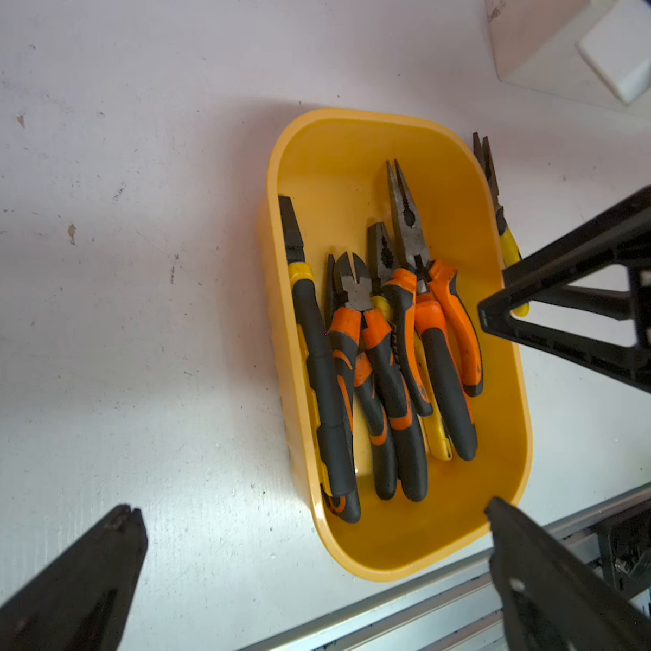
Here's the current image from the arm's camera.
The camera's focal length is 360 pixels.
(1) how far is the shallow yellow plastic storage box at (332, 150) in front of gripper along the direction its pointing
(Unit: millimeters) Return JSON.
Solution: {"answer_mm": 193}
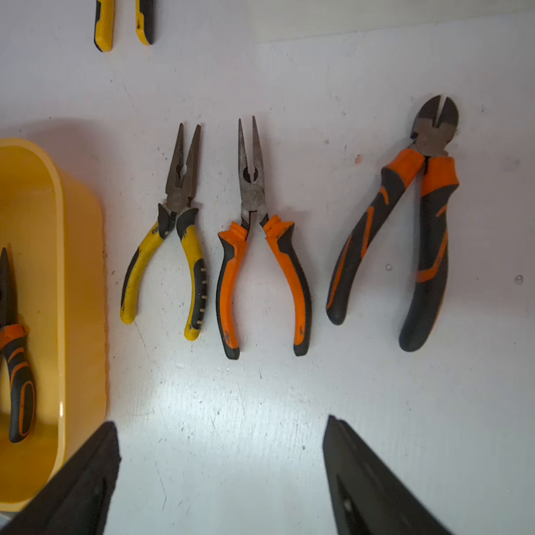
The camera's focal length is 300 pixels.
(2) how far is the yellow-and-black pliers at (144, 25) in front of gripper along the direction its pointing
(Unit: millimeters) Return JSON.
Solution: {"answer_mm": 256}
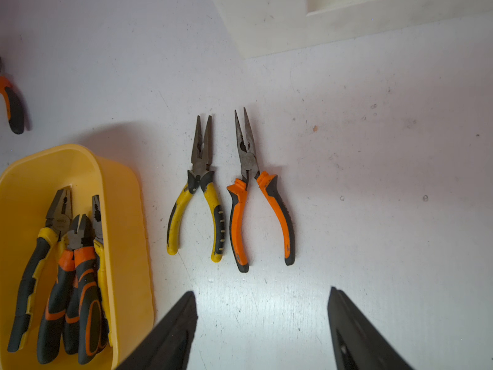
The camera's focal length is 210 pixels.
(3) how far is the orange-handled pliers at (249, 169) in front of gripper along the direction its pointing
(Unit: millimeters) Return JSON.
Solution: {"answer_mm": 152}
